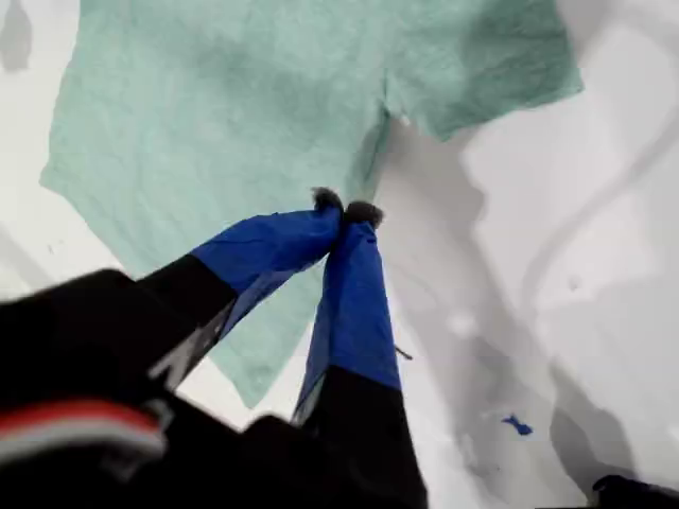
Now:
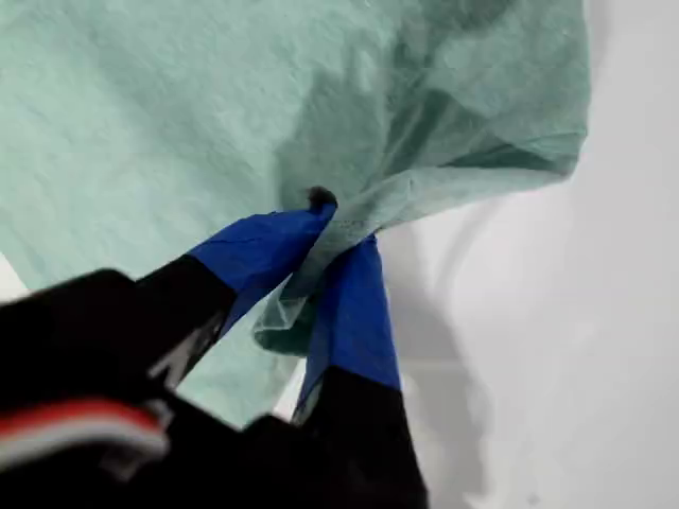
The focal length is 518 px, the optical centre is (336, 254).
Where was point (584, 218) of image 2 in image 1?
out of view
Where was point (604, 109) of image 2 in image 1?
out of view
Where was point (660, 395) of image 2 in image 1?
out of view
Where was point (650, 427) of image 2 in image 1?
out of view
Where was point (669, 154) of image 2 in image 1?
out of view
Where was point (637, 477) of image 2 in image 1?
out of view
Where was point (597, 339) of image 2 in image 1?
[608, 70]
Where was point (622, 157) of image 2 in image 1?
out of view
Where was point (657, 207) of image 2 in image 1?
out of view
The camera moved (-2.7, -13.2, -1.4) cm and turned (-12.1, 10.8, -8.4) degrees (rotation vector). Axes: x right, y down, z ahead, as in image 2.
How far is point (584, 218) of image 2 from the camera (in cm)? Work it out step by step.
Match in image 1: out of view, so can't triangulate
Depth ~ 19.4 cm
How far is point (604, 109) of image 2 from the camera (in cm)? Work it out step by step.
Match in image 1: out of view, so can't triangulate
Depth ~ 17.8 cm
